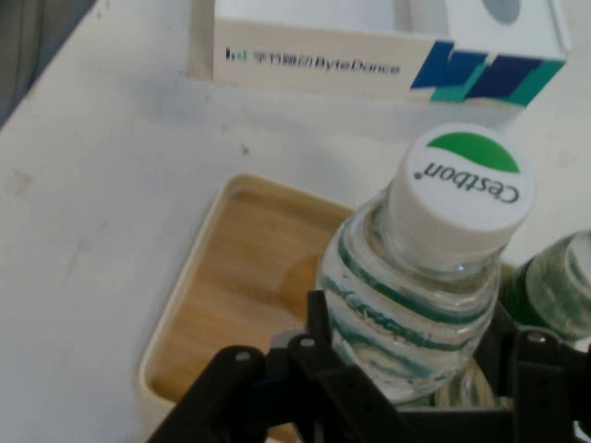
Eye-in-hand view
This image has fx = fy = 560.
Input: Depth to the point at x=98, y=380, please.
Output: 0.390 m
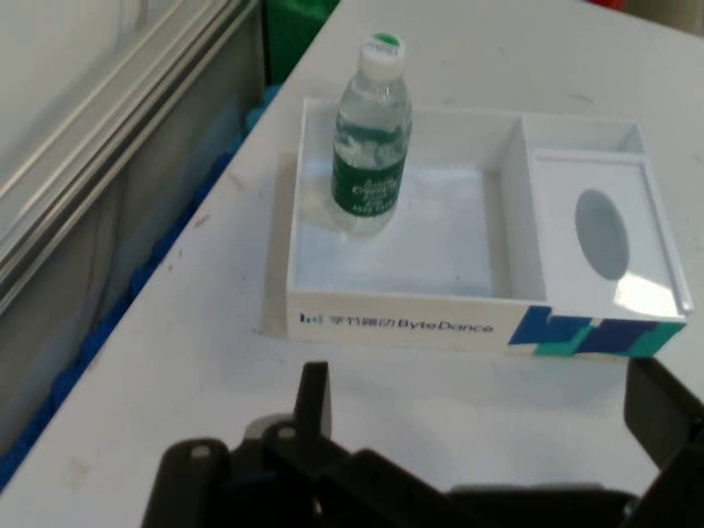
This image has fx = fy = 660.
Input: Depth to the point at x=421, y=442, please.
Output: 0.506 m
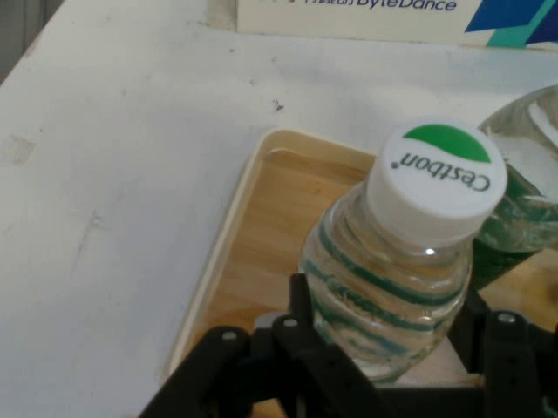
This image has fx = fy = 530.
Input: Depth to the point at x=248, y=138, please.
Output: 0.376 m
